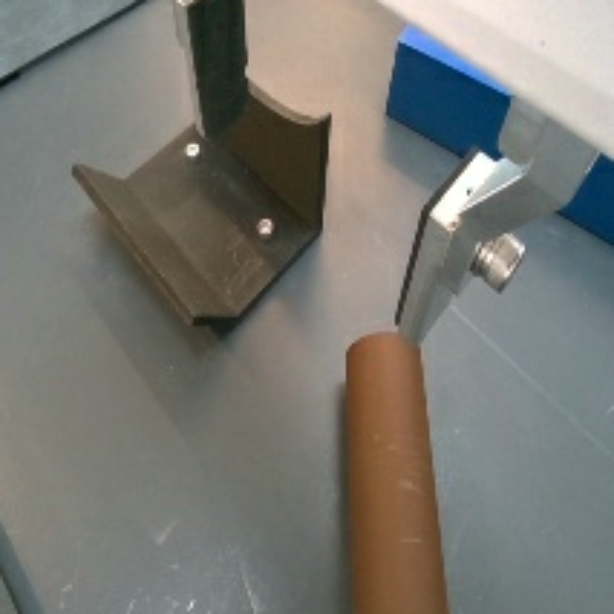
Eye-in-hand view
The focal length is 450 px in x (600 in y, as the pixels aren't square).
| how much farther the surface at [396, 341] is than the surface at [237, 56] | 8.2 centimetres |
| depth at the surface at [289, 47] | 38.9 centimetres |
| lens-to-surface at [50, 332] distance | 26.5 centimetres |
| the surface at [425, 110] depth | 33.4 centimetres |
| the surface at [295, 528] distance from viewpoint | 22.7 centimetres |
